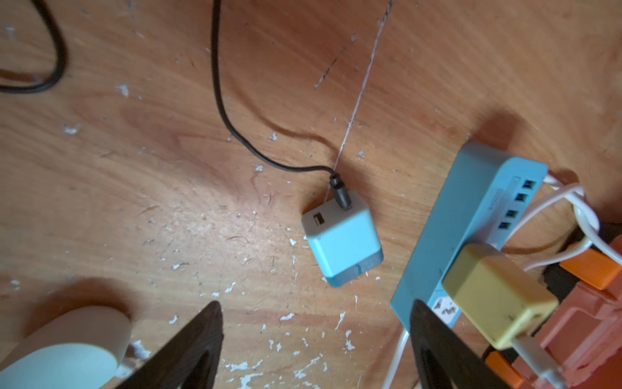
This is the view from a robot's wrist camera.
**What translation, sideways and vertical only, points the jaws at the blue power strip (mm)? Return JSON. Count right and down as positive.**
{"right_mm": 114, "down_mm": -29}

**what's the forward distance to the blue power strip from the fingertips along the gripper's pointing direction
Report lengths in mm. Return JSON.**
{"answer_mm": 64}

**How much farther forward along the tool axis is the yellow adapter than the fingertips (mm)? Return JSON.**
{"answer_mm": 23}

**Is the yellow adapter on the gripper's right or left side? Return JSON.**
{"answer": "right"}

